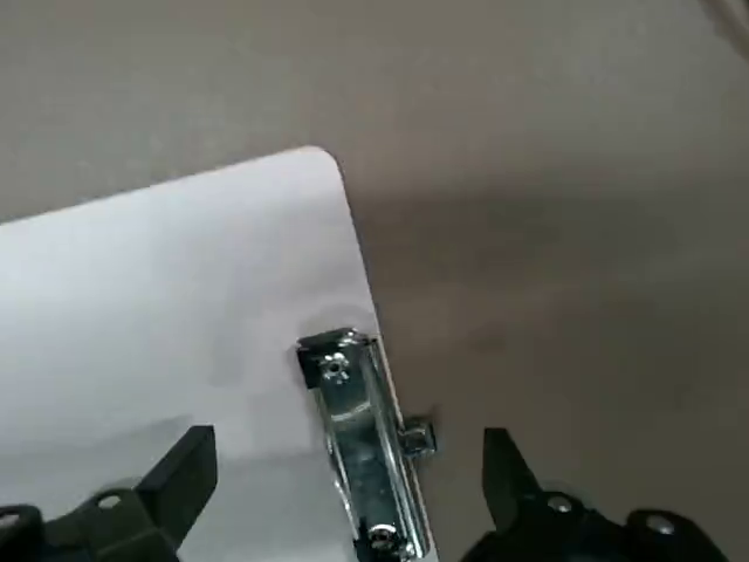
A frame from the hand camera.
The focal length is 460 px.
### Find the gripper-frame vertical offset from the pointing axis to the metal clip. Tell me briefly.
It's 1.0 cm down.

